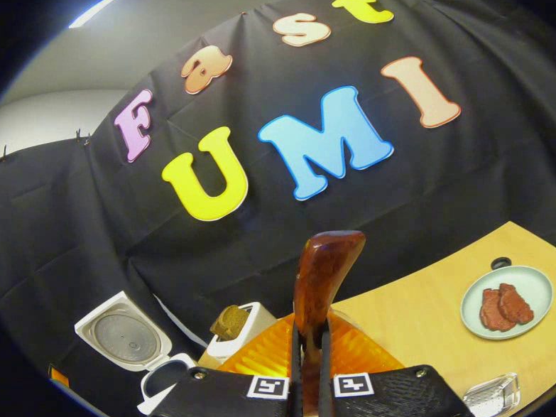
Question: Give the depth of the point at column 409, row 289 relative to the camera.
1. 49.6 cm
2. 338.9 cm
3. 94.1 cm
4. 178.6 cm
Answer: 1.

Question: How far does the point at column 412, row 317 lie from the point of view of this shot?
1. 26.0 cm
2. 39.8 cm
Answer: 2.

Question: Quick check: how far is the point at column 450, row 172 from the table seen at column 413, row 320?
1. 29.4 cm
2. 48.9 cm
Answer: 2.

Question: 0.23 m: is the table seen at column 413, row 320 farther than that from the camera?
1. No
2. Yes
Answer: 2.

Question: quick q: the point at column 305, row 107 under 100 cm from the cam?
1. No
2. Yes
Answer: 2.

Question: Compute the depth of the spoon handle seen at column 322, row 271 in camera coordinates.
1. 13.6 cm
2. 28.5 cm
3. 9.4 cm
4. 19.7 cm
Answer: 3.

